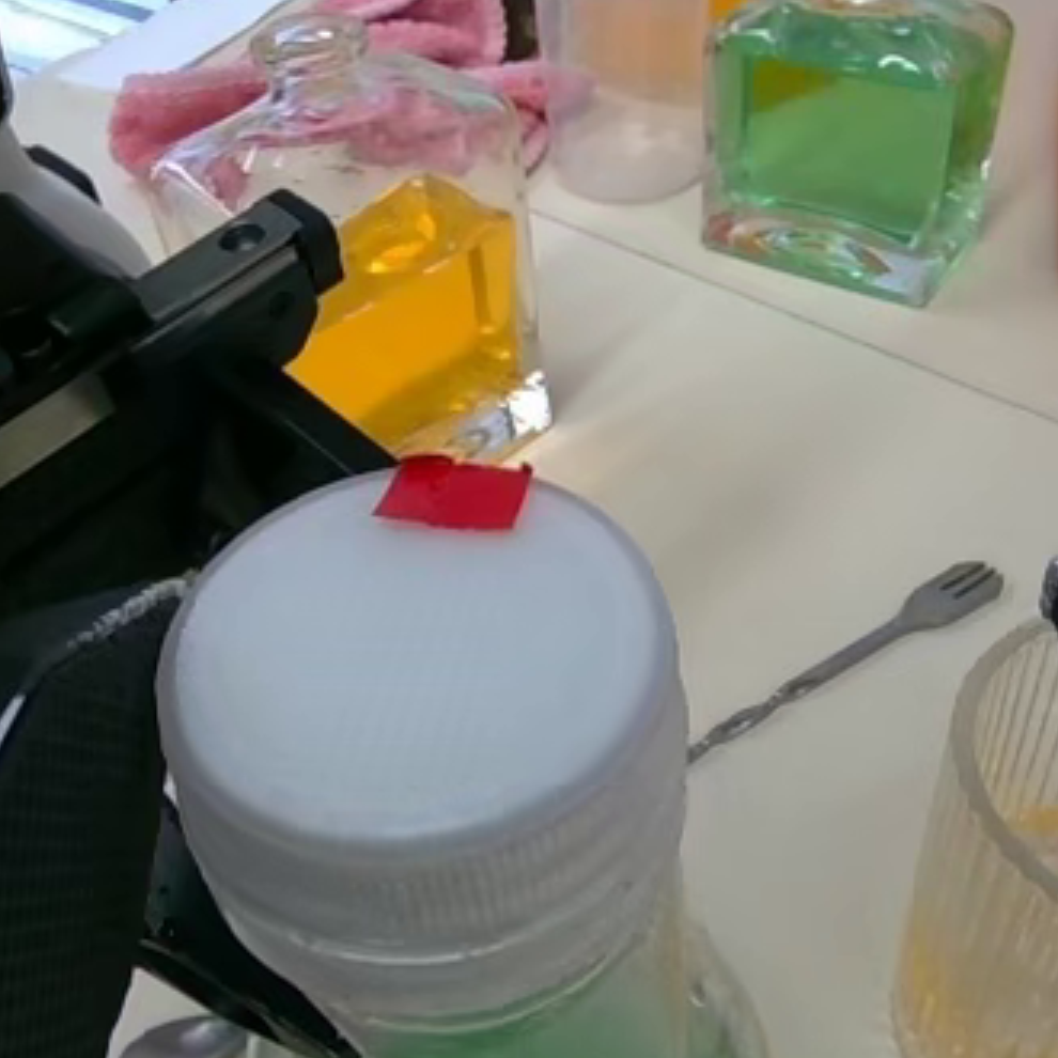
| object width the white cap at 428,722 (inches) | 1.4 |
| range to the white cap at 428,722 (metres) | 0.082 |
